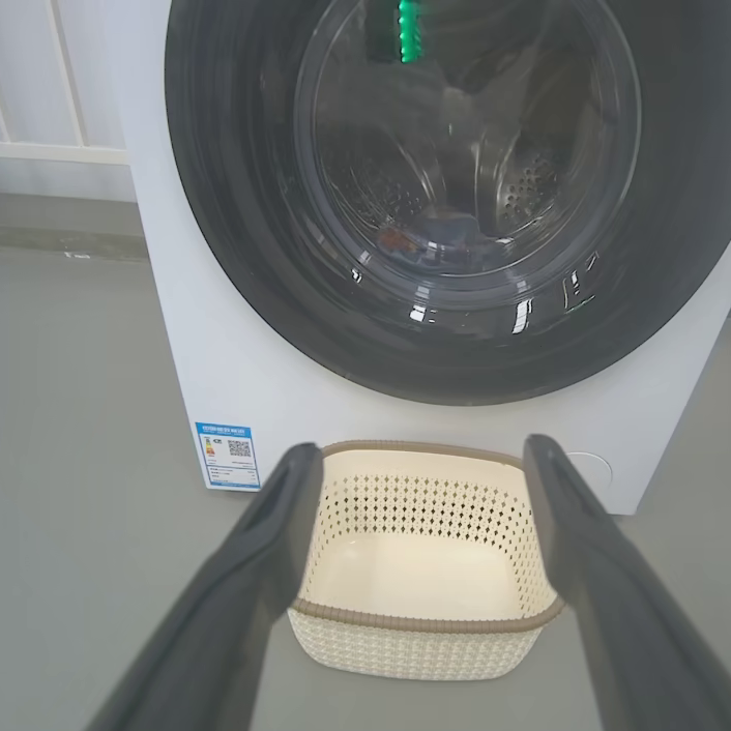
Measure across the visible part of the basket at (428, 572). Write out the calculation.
True size: about 22.9 cm
Endpoints: (417, 678), (443, 446)
Size in the image = sqrt((443 - 417)^2 + (678 - 446)^2) = 233 px
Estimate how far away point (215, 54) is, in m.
0.36
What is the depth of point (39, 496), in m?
0.63
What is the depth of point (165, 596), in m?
0.54
